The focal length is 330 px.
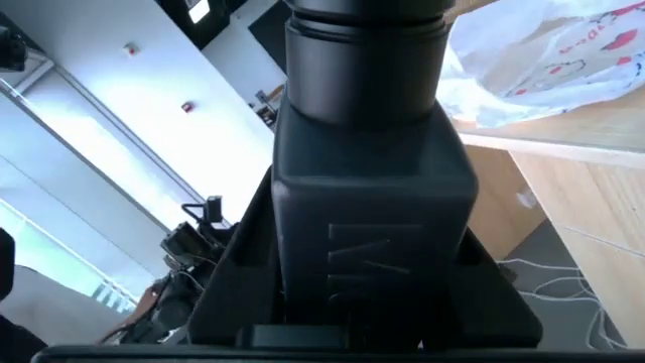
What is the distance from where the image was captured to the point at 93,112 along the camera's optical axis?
12.002 ft

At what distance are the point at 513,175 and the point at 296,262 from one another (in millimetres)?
1481

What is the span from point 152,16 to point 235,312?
4.492 meters

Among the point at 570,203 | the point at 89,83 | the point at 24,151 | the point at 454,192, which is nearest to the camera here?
the point at 454,192

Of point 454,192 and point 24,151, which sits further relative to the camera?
point 24,151

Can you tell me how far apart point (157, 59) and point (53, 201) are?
2055 millimetres

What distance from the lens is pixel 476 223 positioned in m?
1.358

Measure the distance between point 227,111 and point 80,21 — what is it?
1.762 meters

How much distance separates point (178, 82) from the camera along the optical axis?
3.844 meters

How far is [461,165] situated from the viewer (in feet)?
0.197

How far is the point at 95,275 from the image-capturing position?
8.391 ft

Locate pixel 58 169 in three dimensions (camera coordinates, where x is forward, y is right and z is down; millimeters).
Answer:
(2379, -1921, -91)

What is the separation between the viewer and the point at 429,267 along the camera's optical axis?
0.068 meters

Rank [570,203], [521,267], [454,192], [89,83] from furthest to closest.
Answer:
[89,83] > [521,267] > [570,203] > [454,192]

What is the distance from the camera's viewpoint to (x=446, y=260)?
0.220 ft

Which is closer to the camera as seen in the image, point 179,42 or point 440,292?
point 440,292

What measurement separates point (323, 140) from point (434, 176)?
0.022 metres

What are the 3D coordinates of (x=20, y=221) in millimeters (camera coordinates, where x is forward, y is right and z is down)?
(2387, -2205, 284)

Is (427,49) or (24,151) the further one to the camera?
(24,151)

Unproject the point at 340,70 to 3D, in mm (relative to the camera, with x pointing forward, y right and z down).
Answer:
(60, 3, -21)

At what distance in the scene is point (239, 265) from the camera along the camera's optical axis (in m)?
0.080

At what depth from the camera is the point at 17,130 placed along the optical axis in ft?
7.469

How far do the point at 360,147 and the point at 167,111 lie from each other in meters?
4.304
